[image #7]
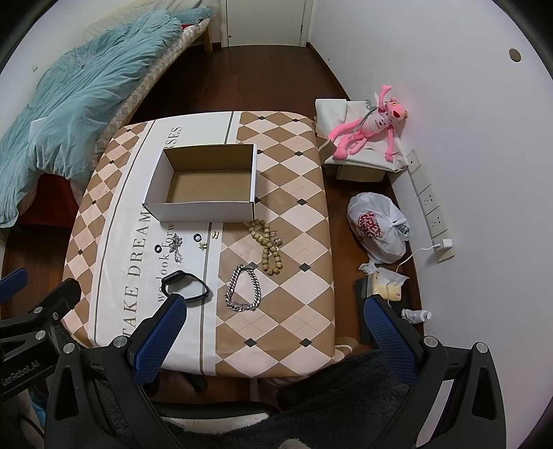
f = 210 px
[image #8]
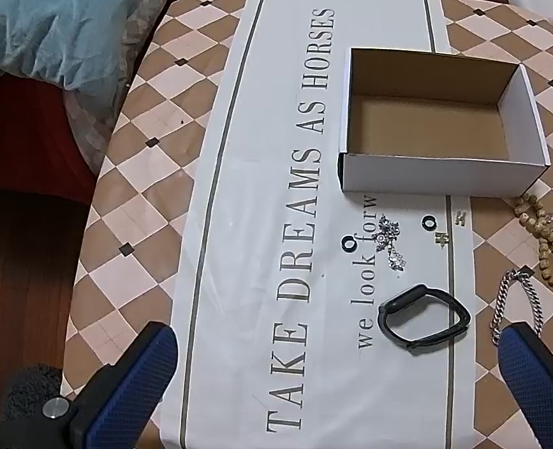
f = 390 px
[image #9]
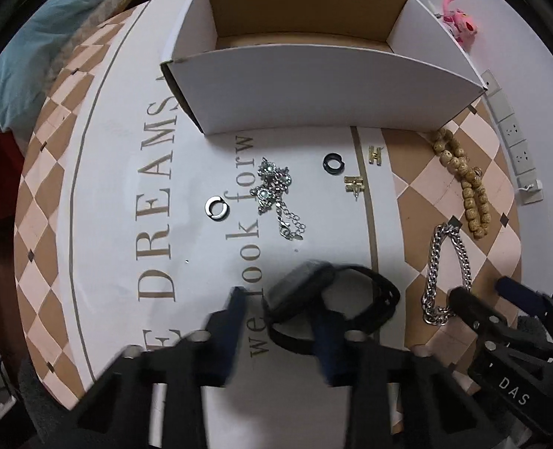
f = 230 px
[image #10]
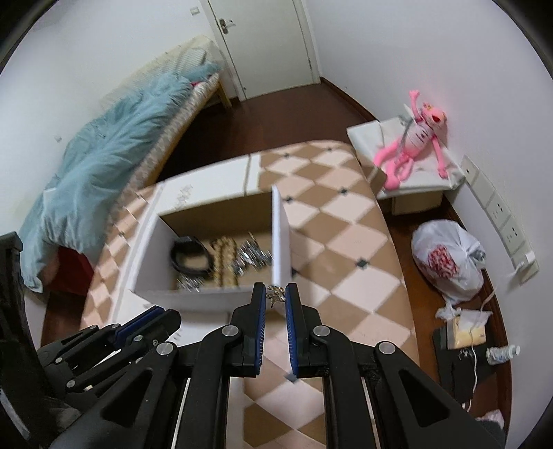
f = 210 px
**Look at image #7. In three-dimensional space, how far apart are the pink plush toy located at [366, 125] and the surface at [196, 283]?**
Approximately 87.6 cm

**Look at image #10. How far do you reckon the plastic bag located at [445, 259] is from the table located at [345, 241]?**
Approximately 41.5 cm

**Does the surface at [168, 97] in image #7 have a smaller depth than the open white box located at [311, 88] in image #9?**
No

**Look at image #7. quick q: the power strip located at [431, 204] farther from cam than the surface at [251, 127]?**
Yes

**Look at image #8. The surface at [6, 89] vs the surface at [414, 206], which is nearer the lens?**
The surface at [414, 206]

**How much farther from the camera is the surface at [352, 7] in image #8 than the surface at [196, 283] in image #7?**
13.4 cm

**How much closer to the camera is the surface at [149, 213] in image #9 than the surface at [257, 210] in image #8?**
23.6 cm

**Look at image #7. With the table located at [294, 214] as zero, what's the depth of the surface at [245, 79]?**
Approximately 93.4 cm

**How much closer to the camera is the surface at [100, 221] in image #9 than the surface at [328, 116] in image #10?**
125.4 cm

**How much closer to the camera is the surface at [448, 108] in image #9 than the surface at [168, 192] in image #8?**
28.3 cm

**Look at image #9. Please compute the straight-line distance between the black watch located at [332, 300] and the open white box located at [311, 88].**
Approximately 11.9 cm

